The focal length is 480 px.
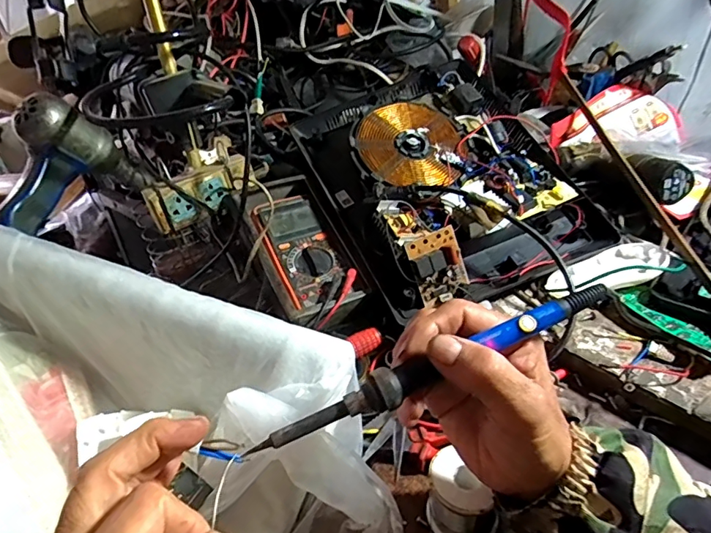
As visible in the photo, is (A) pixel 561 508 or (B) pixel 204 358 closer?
(A) pixel 561 508

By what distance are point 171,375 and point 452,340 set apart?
24.3 cm

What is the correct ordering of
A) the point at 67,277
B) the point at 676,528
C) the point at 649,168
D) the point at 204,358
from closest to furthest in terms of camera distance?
the point at 676,528 < the point at 204,358 < the point at 67,277 < the point at 649,168

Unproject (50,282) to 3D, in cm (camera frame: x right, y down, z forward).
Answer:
(-25.9, 1.4, 40.5)

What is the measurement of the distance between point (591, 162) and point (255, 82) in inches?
20.50

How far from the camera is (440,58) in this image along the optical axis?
0.872 m

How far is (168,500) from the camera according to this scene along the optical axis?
20.4cm

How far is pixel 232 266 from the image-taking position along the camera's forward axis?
64.3 cm

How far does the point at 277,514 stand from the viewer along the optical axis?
330 millimetres

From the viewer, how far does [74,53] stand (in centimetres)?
40.1

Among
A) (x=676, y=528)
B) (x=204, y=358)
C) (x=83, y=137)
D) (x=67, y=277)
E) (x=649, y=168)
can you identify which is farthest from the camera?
(x=649, y=168)

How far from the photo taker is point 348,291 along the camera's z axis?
518 millimetres

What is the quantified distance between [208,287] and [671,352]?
524 mm

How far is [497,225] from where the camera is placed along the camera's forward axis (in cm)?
52.3

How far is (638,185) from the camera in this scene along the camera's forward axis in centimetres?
55.1

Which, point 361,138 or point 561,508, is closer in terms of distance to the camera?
point 561,508

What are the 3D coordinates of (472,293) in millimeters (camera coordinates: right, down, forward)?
(129, 29, 522)

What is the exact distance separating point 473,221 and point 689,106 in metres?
0.591

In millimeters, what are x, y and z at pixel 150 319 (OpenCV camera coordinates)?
(-162, 42, 377)

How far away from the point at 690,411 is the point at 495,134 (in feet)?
1.266

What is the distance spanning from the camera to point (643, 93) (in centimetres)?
77.2

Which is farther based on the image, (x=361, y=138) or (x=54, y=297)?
(x=361, y=138)

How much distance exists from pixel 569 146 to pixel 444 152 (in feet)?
0.734
